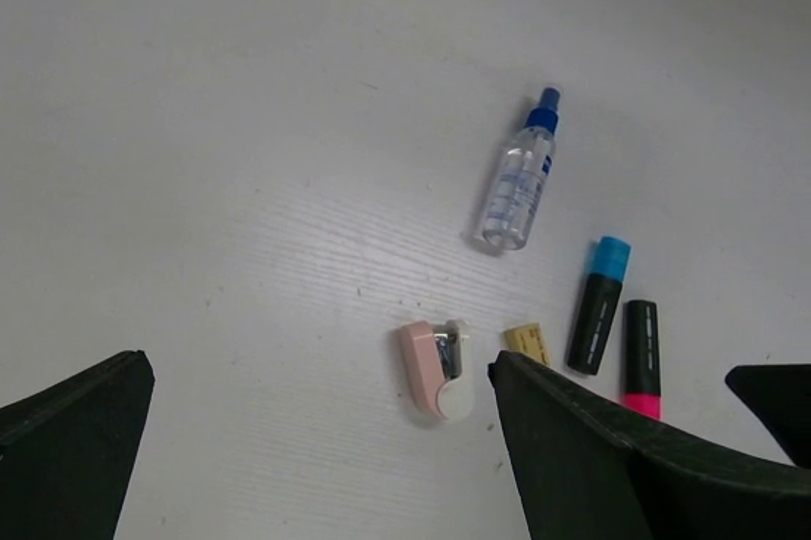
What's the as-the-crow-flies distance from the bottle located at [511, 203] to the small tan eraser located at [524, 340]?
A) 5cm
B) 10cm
B

